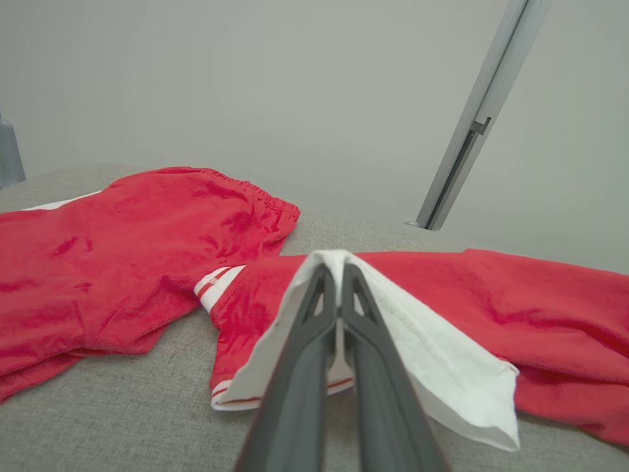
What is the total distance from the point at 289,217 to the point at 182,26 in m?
0.52

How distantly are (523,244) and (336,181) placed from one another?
0.48 meters

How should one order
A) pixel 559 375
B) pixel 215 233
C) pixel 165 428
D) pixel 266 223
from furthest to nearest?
1. pixel 266 223
2. pixel 215 233
3. pixel 559 375
4. pixel 165 428

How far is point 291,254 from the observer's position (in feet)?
0.97

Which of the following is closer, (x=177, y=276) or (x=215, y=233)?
(x=177, y=276)

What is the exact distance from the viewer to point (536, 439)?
17.8cm

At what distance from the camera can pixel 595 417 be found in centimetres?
17.5

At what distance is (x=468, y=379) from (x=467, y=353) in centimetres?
1.1

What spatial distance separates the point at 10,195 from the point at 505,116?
75.7 cm

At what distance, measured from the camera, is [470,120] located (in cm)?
63.3

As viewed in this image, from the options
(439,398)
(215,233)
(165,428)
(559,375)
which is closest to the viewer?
(439,398)

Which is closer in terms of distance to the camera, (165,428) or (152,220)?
(165,428)

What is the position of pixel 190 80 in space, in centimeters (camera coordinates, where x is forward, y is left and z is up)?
(66.0, 24.4, 30.6)

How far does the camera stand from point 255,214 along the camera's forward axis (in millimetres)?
308

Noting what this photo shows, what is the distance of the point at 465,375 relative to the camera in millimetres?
127

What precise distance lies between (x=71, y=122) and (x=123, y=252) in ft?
2.25

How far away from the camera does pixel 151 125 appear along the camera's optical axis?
0.71 metres

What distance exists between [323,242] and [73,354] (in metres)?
0.21

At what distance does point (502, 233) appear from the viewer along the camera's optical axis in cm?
72.2

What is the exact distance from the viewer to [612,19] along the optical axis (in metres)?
0.50

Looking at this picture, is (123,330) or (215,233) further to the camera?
(215,233)

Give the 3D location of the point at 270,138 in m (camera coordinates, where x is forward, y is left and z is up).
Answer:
(0.698, 0.092, 0.206)

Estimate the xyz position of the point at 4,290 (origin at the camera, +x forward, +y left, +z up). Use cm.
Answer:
(18.6, 17.5, -3.1)
